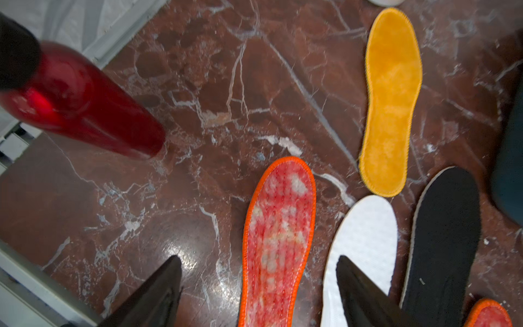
the black insole near (447, 219) fingertip range:
25.1cm
lateral gap to the mottled red-orange insole near (278, 229):
right by 1.9cm
estimated depth of the mottled red-orange insole near (278, 229):
19.2cm
